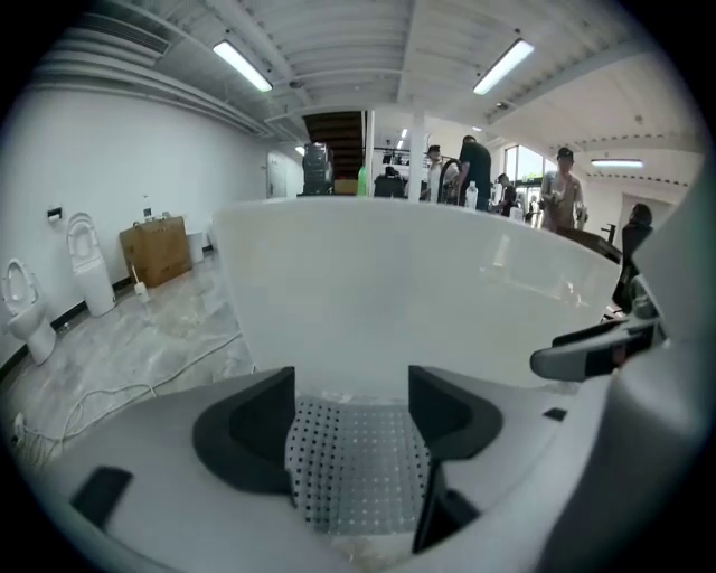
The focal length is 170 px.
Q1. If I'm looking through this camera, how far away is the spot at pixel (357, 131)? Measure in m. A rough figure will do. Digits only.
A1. 2.9

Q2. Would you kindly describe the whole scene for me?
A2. This is a fisheye view inside a bright room with white walls and long ceiling lights, with a gripper in the foreground facing a large smooth white surface. On the left, two white toilets with raised lids stand near a brown box on a marbled floor. Several people are in the background towards the right.

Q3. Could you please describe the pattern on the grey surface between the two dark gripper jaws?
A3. It is covered with a regular grid of small dark dots.

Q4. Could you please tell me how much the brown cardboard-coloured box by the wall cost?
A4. I'm afraid the photo can't tell me what it cost.

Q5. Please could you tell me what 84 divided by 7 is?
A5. 84 divided by 7 is 12.

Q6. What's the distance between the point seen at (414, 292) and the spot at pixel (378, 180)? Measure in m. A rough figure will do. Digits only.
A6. 3.3

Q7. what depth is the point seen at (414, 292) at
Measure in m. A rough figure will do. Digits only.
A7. 0.3

